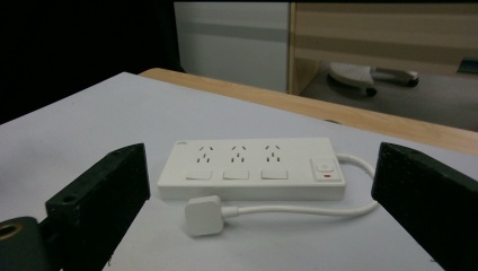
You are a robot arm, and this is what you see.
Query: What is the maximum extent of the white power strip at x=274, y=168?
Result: It comes to about 208 millimeters.
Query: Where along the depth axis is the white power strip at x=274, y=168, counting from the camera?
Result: Roughly 289 millimeters from the viewpoint.
